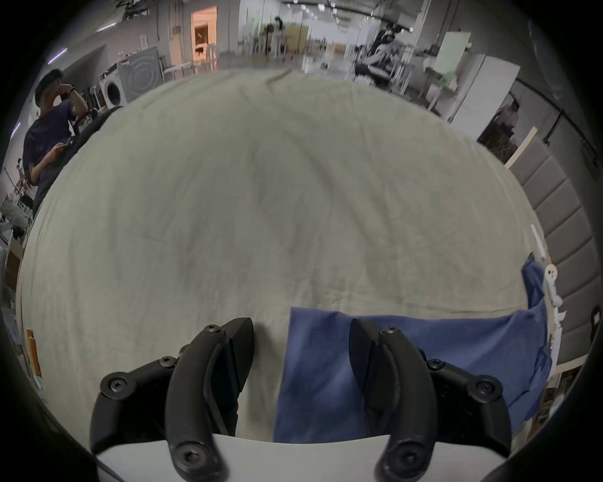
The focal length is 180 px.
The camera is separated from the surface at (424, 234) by fifteen centimetres.
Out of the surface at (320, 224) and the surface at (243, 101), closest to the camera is the surface at (320, 224).
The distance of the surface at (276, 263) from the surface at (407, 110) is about fifty-nine centimetres.
